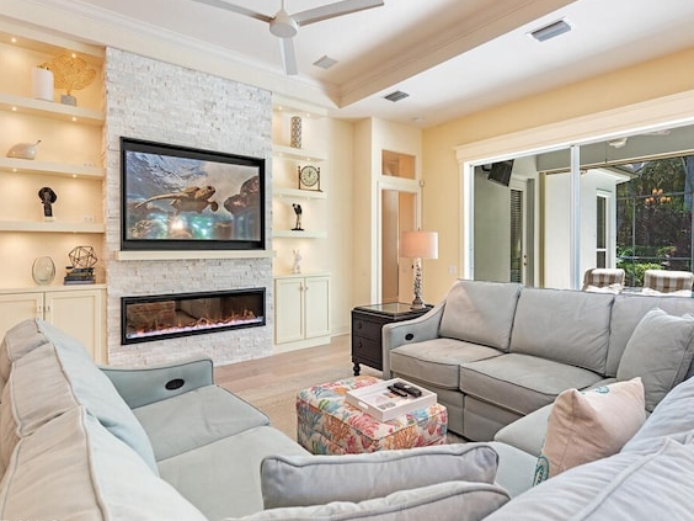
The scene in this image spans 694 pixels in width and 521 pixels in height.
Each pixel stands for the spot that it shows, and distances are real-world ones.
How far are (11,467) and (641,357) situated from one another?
7.98 feet

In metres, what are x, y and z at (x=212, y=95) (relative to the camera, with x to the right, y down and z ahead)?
(-1.48, -1.82, 4.48)

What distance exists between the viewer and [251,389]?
3800 mm

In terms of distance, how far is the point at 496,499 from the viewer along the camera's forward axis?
0.71m

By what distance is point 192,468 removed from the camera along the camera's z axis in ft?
4.99

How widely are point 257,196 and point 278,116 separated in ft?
4.09

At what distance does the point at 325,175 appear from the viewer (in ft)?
19.0

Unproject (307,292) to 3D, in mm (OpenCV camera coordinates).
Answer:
(-518, 411, 5377)

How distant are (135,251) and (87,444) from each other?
3.65 meters

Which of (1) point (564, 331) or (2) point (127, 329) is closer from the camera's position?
(1) point (564, 331)

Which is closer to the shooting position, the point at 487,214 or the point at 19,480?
the point at 19,480

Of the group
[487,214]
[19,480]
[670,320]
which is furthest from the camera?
[487,214]

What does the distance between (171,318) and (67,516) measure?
4137 millimetres

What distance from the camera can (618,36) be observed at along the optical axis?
3455 millimetres

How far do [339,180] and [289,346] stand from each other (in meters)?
2.45

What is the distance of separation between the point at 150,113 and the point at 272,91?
1.45 metres

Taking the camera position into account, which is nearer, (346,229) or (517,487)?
(517,487)

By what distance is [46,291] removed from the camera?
3.61m

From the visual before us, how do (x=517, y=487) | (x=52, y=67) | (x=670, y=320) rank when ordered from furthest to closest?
(x=52, y=67), (x=670, y=320), (x=517, y=487)

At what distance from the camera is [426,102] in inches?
204

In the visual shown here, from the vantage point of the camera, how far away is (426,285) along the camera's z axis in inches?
250

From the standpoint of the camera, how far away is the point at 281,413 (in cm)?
323

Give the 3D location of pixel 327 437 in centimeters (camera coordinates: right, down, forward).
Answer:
(-10, 92, 217)
